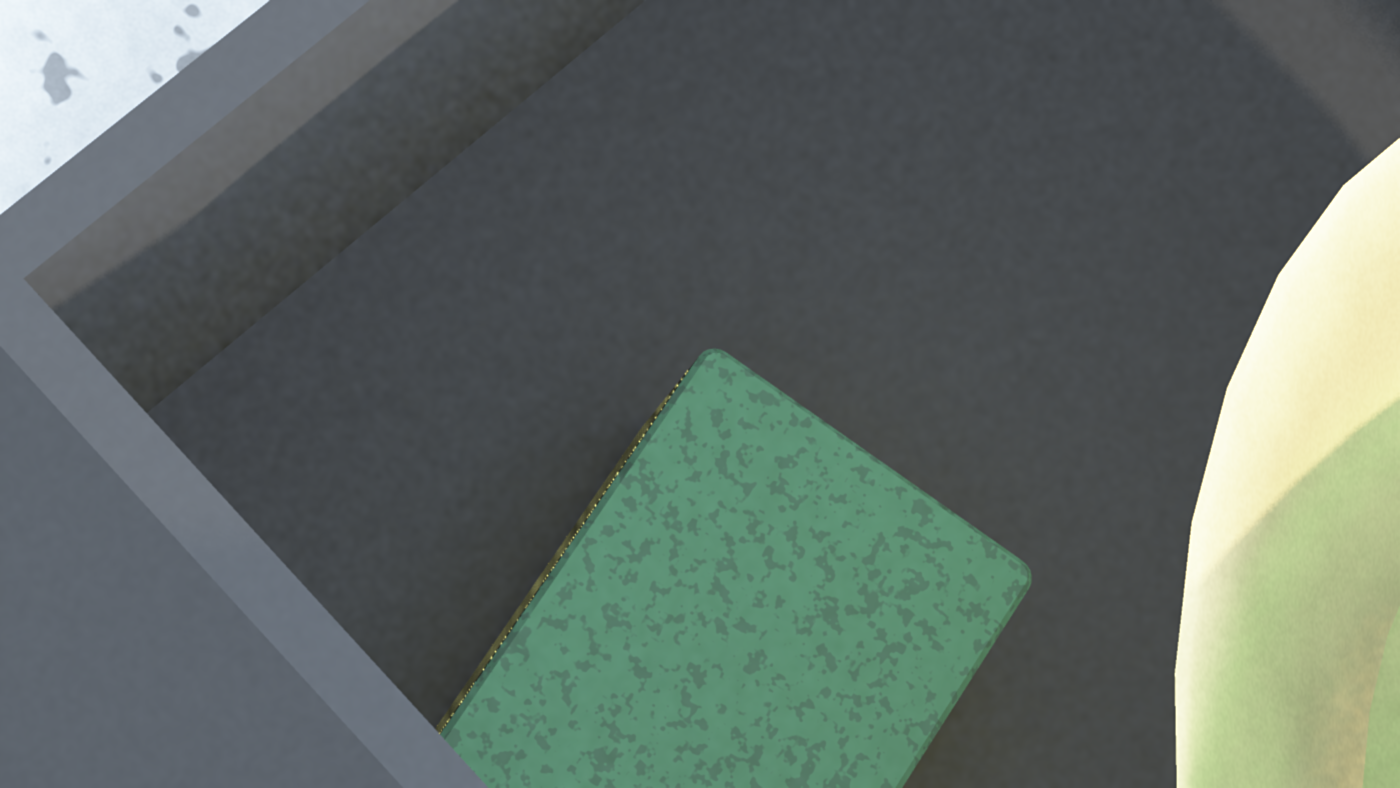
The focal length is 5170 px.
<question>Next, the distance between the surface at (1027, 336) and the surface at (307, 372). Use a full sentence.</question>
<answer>The surface at (1027, 336) and the surface at (307, 372) are 12 centimeters apart.</answer>
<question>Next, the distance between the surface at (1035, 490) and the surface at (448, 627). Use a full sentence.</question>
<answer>The surface at (1035, 490) and the surface at (448, 627) are 10 centimeters apart.</answer>
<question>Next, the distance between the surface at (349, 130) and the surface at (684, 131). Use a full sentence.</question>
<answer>The surface at (349, 130) and the surface at (684, 131) are 13 centimeters apart.</answer>
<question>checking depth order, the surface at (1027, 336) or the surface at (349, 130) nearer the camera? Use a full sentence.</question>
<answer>Depth-wise, of the surface at (1027, 336) and the surface at (349, 130), the nearer is the surface at (349, 130).</answer>
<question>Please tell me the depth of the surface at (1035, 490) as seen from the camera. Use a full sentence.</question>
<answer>The range from the camera to the surface at (1035, 490) is 85 centimeters.</answer>
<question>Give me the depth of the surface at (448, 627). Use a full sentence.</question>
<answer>The surface at (448, 627) lies at roughly 82 centimeters from the camera.</answer>
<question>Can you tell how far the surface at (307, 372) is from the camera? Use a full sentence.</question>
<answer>Measured from the camera, the surface at (307, 372) is 82 centimeters away.</answer>
